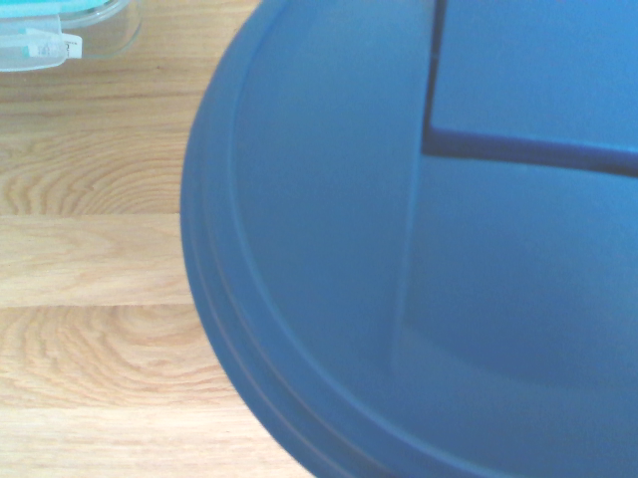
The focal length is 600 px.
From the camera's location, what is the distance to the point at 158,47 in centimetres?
36.7

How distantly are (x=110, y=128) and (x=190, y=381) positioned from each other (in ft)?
0.50

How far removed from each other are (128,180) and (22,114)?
7.6 cm

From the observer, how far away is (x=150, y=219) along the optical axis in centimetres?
32.8

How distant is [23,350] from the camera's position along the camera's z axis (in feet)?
0.99

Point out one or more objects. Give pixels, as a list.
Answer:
- blue lid [399, 250]

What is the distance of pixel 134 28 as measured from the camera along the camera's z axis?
0.36m

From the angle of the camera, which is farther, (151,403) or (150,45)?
(150,45)

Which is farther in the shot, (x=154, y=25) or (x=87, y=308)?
(x=154, y=25)

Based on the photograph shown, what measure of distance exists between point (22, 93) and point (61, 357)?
0.518ft

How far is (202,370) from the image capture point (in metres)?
0.30

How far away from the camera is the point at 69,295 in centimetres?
31.3

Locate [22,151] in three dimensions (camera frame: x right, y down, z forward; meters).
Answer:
(-0.166, -0.046, 0.341)

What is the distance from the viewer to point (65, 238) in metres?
0.32

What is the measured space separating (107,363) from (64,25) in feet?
0.56

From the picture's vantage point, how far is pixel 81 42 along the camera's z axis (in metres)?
0.33

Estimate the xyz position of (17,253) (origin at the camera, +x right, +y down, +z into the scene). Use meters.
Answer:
(-0.159, 0.010, 0.320)
